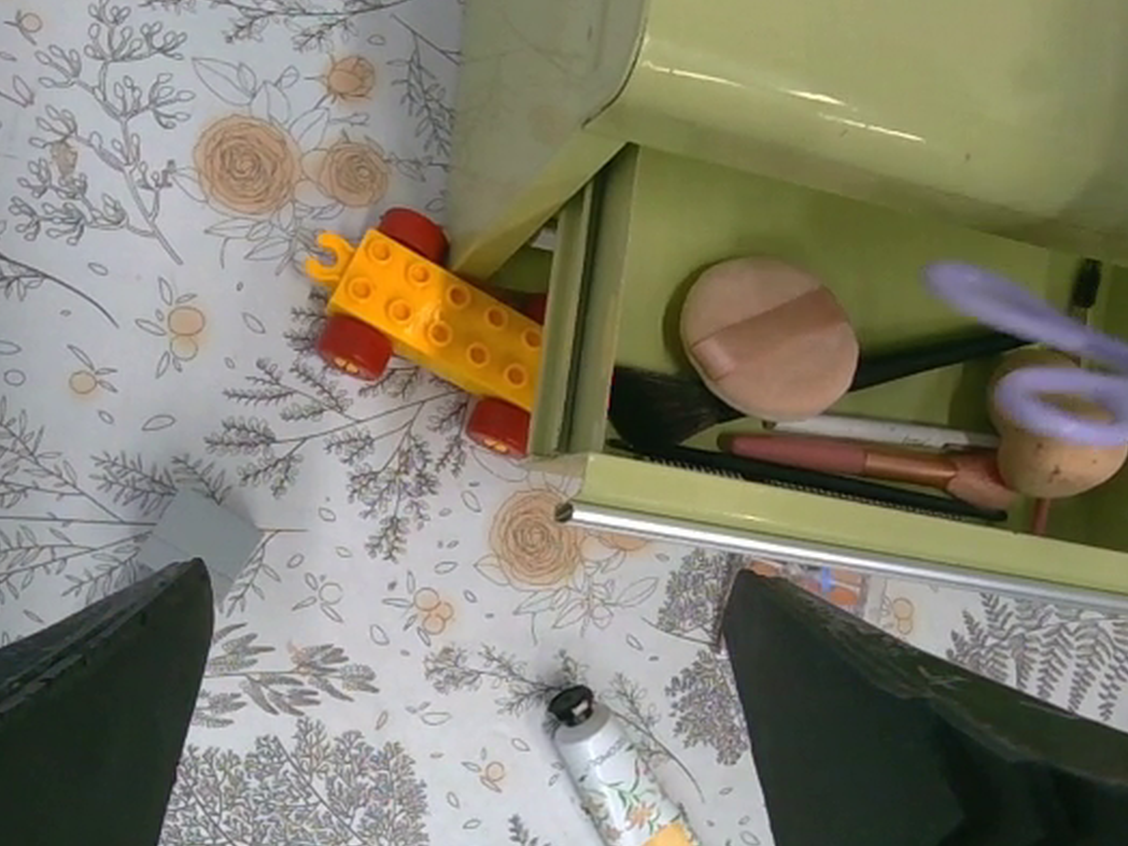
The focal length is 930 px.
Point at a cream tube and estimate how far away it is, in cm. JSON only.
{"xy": [636, 812], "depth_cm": 35.6}
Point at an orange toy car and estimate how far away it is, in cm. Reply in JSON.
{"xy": [438, 328], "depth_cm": 33.8}
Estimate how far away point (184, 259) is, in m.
0.341
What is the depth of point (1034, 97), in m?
0.226
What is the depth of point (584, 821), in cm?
36.7
